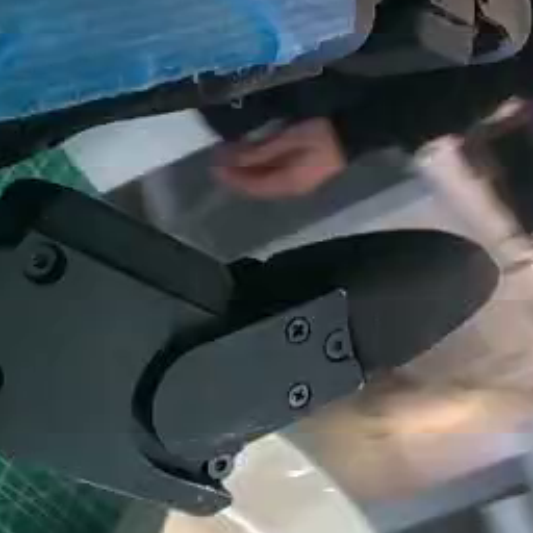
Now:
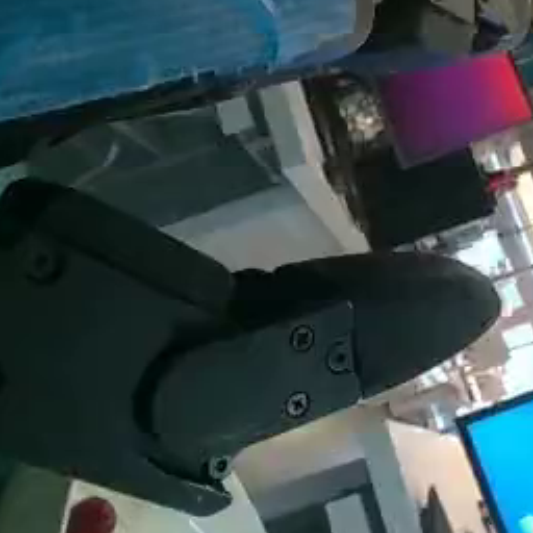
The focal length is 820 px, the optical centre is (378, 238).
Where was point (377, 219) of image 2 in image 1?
[522, 200]
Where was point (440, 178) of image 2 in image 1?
out of view
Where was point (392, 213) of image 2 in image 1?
out of view
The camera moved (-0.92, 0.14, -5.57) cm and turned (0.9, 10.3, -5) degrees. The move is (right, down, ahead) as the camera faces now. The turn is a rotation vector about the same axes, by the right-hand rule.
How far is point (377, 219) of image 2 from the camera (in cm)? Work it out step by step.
Match in image 1: (522, 200)
Lens distortion: small
Without the rotation = (522, 200) rotated by (-0.9, -10.3, 5) degrees = (375, 220)
Shift in x = 375 - 377 = -2 px, too small to triangulate
Depth by eye: about 240.8 cm
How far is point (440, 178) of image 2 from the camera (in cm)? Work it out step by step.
Match in image 1: out of view, so can't triangulate
Depth by eye: about 238.2 cm
